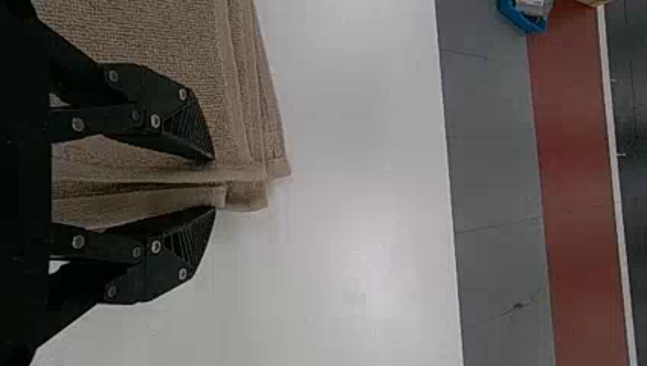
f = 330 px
depth of the surface at column 128, row 209: 0.19 meters
the surface at column 93, row 165 observed depth: 0.18 meters
far object the surface at column 499, row 159 vs the surface at column 560, row 17: the surface at column 560, row 17
Euclidean the surface at column 486, row 192–the surface at column 93, row 165: 1.63 meters
less depth (the surface at column 618, row 51 vs the surface at column 486, row 192): the surface at column 486, row 192
